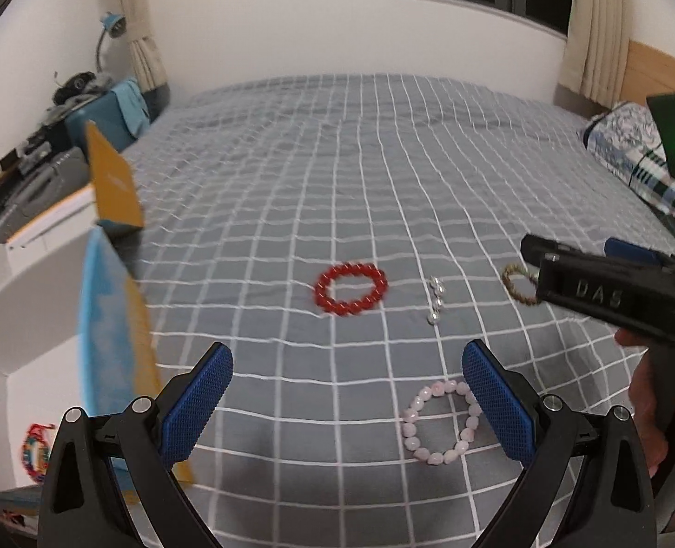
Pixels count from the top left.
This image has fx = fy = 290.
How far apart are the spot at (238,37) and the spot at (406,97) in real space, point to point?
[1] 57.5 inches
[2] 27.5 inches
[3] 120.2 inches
[2]
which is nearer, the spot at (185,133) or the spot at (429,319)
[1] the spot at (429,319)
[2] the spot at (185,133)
[1]
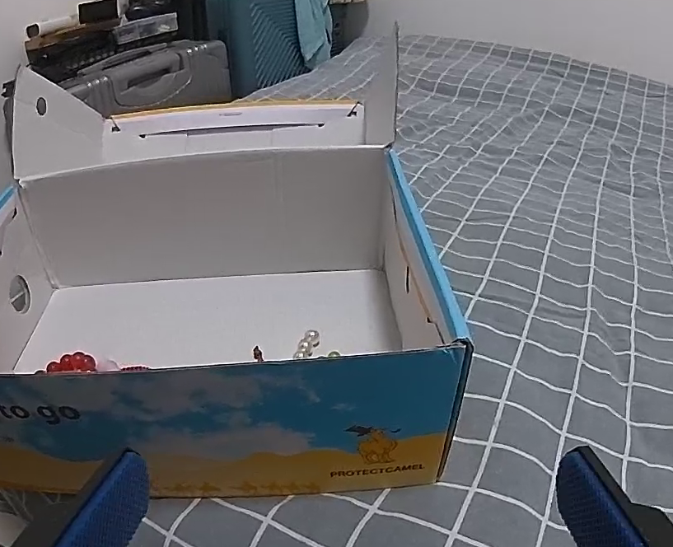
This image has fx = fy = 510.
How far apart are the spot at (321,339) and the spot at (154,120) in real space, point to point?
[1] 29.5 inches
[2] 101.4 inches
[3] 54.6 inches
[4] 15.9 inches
[4]
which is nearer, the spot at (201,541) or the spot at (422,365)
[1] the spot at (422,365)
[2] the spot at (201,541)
[1]
